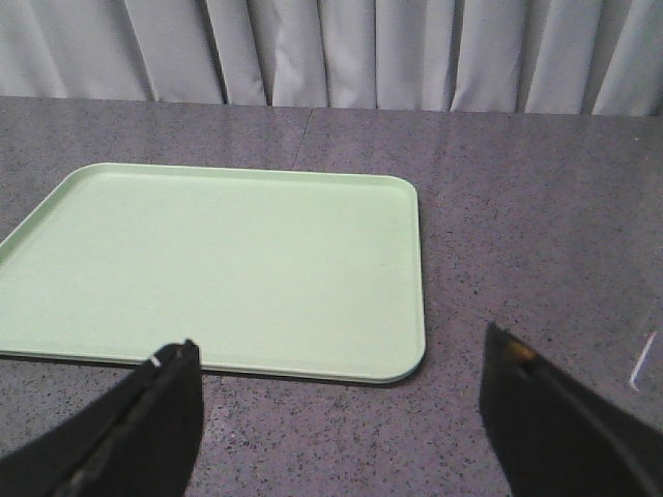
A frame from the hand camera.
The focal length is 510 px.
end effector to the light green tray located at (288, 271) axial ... 30.6cm
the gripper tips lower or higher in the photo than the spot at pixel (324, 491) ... higher
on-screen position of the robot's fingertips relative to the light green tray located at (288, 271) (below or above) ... below
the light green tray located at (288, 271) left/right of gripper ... left
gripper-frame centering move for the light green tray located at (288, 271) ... left: 4.0cm / down: 11.3cm
